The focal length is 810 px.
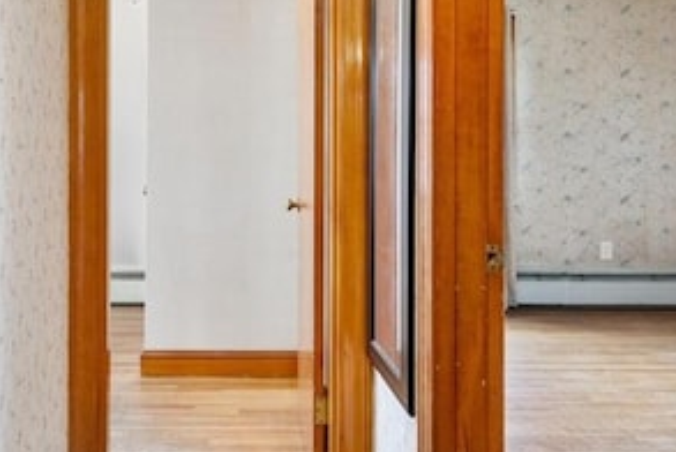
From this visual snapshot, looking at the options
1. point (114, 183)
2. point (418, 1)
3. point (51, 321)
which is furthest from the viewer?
point (114, 183)

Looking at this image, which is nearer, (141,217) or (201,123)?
(201,123)

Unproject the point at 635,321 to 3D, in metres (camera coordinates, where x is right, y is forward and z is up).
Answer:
(1.96, 5.93, -0.62)

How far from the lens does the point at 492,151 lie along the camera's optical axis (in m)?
1.69

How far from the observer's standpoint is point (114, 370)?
4.12m

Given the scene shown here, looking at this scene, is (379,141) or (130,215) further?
(130,215)

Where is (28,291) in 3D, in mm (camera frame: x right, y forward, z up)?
(-730, 1858, -157)

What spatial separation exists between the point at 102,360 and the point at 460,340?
1.26 m

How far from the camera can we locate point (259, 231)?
4044 millimetres

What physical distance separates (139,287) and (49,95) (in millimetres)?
3665

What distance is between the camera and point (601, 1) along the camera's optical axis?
618cm

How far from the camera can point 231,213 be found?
403 centimetres

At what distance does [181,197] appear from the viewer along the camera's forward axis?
157 inches

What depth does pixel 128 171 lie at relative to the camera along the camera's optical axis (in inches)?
214

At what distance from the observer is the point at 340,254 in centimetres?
251

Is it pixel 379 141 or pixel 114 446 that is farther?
pixel 114 446

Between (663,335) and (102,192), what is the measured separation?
13.8ft

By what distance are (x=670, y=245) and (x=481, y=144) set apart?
5218 mm

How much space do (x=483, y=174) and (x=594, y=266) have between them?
492 cm

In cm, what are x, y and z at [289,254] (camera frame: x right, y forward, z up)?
(-25, 407, -14)

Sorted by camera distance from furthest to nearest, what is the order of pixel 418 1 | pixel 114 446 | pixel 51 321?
pixel 114 446 → pixel 51 321 → pixel 418 1

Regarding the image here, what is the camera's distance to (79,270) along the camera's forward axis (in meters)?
2.38

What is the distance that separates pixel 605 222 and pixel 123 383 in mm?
3929
